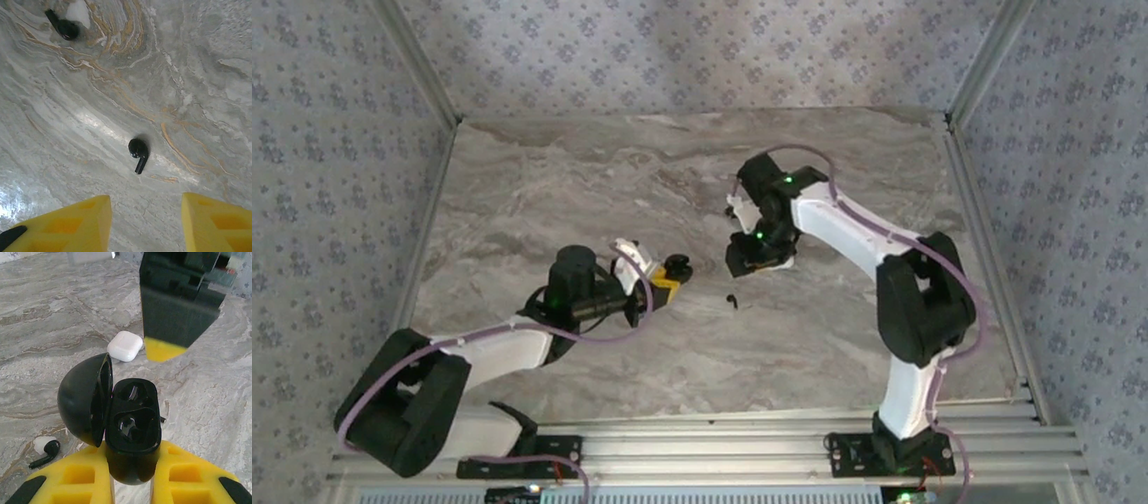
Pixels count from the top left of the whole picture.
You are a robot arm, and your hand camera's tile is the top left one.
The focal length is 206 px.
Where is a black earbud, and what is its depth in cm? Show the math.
Location: (138, 153)
Opposite edges: (135, 137), (143, 168)
Span in pixels = sqrt((143 - 135)**2 + (168 - 137)**2) = 32 px
True span ~ 2.8 cm
Distance = focal length * true span / span in pixels = 206 * 2.8 / 32 = 18.0 cm
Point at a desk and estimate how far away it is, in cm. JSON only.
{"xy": [227, 63], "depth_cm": 13.6}
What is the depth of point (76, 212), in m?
0.07
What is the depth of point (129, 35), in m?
0.15
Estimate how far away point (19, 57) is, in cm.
18.1
